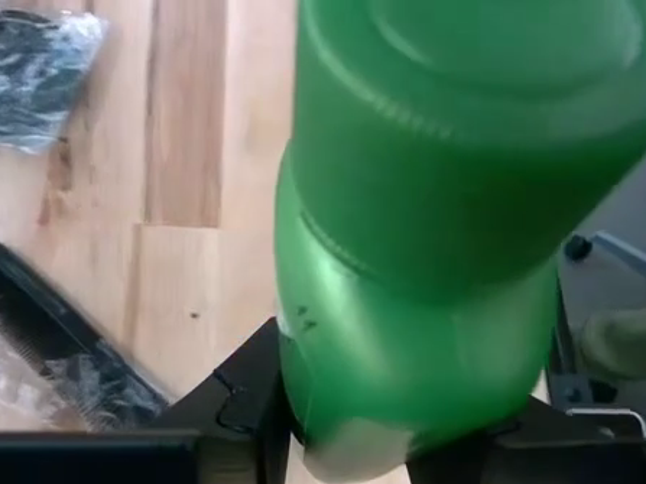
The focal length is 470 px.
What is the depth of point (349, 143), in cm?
4.3
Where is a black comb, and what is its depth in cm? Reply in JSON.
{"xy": [45, 330], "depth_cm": 20.7}
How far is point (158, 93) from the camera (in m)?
0.263
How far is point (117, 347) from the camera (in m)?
0.215
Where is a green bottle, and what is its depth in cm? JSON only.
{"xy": [486, 107], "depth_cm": 3.9}
